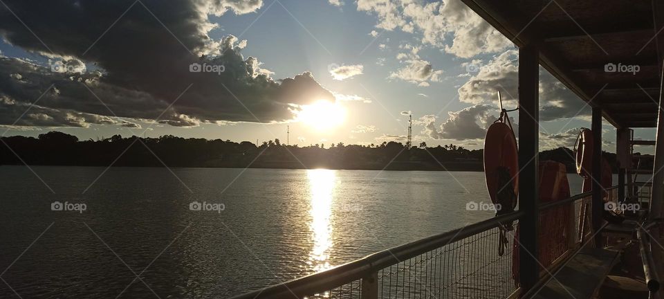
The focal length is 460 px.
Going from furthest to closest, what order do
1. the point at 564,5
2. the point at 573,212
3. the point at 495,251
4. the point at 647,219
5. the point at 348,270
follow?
the point at 495,251 > the point at 573,212 > the point at 564,5 > the point at 647,219 > the point at 348,270

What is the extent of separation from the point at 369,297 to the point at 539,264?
382cm

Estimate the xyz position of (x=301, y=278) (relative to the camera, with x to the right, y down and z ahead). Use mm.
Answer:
(-108, 451, 1598)

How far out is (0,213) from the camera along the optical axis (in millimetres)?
47969

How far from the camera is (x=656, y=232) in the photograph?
7.97 ft

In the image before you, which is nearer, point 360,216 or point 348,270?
point 348,270

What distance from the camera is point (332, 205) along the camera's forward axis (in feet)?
207

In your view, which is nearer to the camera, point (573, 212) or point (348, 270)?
point (348, 270)

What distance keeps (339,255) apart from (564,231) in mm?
21784

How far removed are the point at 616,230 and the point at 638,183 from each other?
5.91 meters

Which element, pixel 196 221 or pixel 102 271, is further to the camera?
pixel 196 221

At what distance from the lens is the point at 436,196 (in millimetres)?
76688

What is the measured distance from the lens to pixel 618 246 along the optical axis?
6.67 m

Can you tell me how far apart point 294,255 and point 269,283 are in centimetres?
674

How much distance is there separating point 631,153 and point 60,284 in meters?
23.7

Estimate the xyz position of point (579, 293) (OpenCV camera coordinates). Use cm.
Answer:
(236, 136, 434)

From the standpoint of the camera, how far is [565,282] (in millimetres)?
4773

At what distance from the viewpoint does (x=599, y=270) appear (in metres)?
5.23

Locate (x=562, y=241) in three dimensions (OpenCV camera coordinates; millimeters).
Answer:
(3503, 1402, 6938)

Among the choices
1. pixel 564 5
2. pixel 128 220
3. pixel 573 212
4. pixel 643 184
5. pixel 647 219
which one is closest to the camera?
pixel 647 219

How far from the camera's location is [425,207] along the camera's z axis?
57125 millimetres

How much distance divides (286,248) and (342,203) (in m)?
37.1

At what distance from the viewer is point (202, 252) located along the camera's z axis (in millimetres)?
28344
